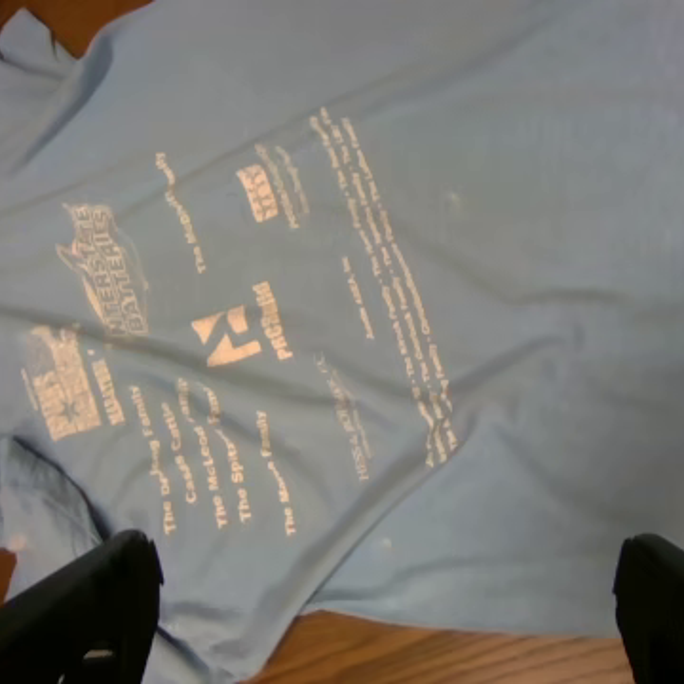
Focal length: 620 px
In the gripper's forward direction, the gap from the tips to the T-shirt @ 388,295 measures 288 mm.
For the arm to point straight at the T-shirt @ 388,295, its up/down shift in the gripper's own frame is 63 mm down.
